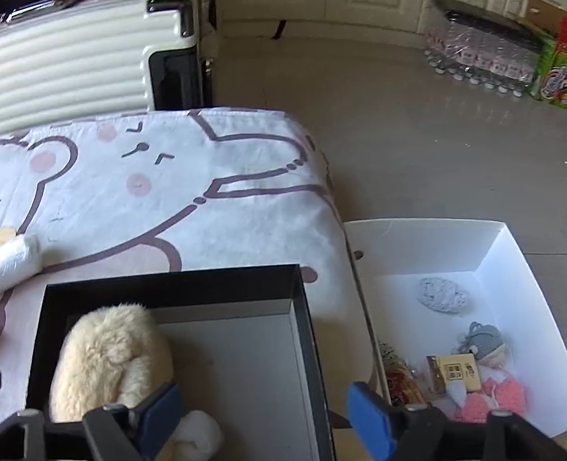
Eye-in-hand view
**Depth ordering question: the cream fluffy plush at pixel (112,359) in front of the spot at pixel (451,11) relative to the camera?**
yes

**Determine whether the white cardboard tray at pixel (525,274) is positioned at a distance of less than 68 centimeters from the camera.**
yes

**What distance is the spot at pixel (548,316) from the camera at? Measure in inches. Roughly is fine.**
~17 inches

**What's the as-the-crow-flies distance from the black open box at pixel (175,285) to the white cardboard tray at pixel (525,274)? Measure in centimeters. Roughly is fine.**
~46 centimeters

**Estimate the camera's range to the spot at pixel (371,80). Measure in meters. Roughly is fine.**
~1.09 meters

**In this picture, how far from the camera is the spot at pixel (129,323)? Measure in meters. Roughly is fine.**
~0.25 meters

